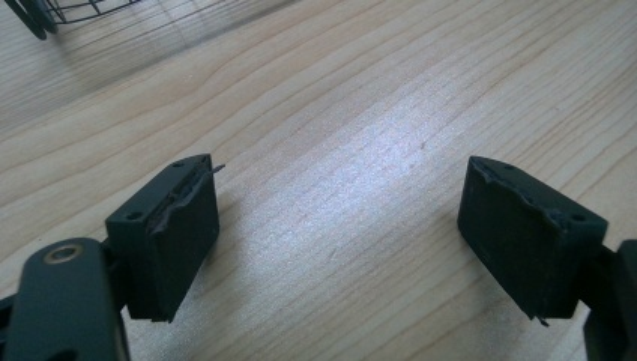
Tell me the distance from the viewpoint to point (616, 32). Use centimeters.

Depth: 14.2 centimeters.

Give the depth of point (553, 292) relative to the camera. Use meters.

It's about 0.062 meters away.

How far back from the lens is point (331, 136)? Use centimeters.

Roughly 11.8 centimeters from the viewpoint.

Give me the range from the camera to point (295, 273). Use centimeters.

About 9.9 centimeters from the camera.

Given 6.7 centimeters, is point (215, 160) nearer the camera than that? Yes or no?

No.

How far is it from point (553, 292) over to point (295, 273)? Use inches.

It's about 2.5 inches.

